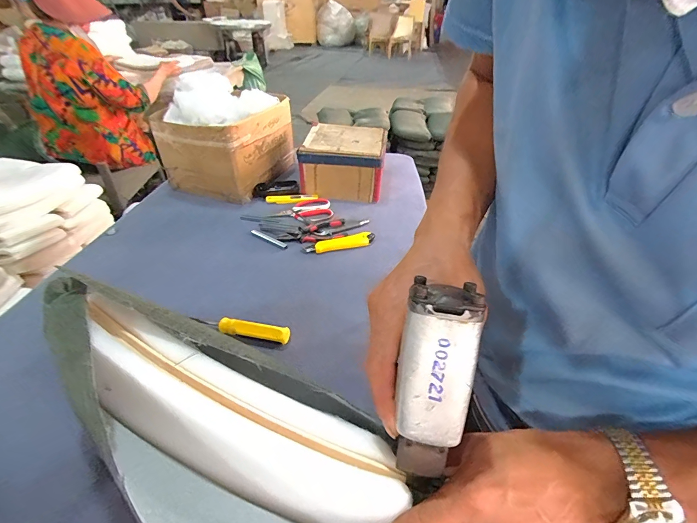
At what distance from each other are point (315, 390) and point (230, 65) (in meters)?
2.792

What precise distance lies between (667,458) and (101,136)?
2187 mm

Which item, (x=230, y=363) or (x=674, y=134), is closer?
(x=674, y=134)

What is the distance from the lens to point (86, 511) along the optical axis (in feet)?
1.245

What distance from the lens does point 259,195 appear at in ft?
3.046

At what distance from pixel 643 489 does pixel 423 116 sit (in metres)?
2.416

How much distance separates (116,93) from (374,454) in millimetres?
2053

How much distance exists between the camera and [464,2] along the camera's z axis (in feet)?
0.880

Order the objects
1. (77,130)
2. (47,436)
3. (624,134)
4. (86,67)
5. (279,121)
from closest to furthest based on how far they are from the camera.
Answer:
(624,134)
(47,436)
(279,121)
(86,67)
(77,130)

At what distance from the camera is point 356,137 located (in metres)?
0.933

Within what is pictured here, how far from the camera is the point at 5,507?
369 millimetres

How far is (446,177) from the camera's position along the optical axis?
0.315 metres

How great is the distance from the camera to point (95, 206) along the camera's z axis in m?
1.388

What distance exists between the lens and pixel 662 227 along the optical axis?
0.170 meters

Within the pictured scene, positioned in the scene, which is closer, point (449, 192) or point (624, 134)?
point (624, 134)

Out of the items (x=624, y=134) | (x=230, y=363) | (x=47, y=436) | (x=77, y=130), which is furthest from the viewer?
(x=77, y=130)

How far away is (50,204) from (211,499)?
137.6 centimetres

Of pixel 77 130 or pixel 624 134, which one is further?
pixel 77 130

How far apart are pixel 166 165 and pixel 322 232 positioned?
1.517ft

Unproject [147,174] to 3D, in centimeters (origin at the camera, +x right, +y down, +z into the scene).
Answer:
(-114.5, -49.7, 197.1)

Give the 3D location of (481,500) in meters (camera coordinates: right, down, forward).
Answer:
(0.078, 0.139, 0.202)

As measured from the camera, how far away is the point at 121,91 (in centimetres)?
168.6

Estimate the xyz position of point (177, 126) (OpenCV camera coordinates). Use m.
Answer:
(-0.416, -0.328, 0.842)
